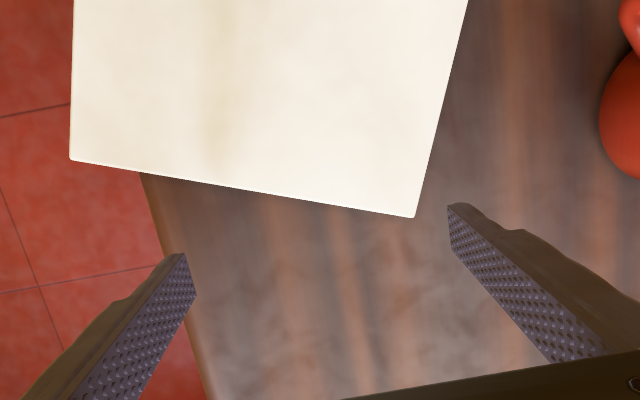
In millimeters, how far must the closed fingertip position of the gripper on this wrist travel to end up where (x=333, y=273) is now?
56

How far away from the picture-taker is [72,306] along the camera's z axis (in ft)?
3.559

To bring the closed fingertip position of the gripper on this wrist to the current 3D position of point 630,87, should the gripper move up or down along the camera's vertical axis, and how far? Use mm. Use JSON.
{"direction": "up", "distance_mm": 82}

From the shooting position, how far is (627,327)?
3.67 inches

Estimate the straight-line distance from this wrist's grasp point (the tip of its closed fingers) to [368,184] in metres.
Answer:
0.055

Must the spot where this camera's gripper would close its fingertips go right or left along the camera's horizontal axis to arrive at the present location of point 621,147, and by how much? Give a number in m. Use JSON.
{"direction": "right", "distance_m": 0.160}

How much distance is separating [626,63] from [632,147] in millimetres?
46

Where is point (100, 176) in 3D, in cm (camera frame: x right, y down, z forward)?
(-52.5, -5.6, 99.9)

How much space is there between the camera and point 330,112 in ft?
0.750

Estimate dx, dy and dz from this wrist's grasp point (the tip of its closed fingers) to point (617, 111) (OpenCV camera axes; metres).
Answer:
(0.155, -0.071, 0.011)

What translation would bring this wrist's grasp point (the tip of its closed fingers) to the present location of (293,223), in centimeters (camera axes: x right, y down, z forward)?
(-1.5, -1.1, 4.3)

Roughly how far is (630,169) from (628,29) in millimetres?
74

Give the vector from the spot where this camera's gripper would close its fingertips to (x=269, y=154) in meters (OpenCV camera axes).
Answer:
(-0.028, -0.051, 0.027)

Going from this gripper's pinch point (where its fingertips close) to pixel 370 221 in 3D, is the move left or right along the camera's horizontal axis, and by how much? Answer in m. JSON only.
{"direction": "right", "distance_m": 0.031}

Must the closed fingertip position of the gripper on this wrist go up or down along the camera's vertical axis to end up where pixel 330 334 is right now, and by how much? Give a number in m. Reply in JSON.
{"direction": "down", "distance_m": 0.061}

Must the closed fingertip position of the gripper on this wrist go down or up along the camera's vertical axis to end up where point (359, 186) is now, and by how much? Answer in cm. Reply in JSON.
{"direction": "up", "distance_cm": 3.3}

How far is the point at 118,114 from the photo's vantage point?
0.227 metres

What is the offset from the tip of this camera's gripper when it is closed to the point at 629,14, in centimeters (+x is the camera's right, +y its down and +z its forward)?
(14.2, -11.0, -1.6)

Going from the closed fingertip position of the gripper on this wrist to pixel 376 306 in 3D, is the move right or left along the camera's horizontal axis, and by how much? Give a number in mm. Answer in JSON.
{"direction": "right", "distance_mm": 36}

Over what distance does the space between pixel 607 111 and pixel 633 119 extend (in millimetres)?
20
